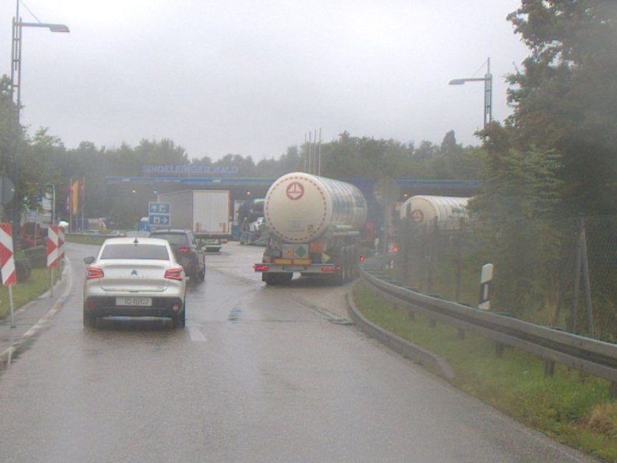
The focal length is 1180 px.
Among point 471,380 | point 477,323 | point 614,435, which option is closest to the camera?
point 614,435

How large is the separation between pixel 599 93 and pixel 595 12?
1583 mm

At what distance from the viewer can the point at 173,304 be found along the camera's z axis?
1922 centimetres

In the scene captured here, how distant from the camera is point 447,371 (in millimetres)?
14623

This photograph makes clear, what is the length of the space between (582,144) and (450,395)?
14.2 meters

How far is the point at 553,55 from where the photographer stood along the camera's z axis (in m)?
25.8

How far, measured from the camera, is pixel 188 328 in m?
19.2

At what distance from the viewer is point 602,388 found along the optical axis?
38.6ft

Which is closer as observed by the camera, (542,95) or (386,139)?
(542,95)

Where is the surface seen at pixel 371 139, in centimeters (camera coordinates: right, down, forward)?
(184, -261, 3526)

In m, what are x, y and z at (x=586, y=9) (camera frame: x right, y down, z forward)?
(5.88, -4.48, 25.57)

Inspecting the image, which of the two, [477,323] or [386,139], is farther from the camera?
[386,139]

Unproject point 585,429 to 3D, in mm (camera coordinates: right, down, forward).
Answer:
(2399, 1640, 10406)

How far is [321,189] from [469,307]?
18.3 m

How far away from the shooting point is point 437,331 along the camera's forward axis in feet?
58.2

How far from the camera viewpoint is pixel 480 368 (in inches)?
555

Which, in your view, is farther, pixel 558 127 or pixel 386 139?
pixel 386 139

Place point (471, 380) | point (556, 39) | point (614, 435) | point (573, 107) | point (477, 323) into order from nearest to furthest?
point (614, 435) → point (471, 380) → point (477, 323) → point (573, 107) → point (556, 39)

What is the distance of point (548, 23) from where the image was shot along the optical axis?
88.3ft

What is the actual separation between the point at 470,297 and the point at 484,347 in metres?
0.95

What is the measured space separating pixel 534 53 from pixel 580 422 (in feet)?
58.4

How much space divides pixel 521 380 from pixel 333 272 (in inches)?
879

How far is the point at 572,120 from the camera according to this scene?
79.8 feet
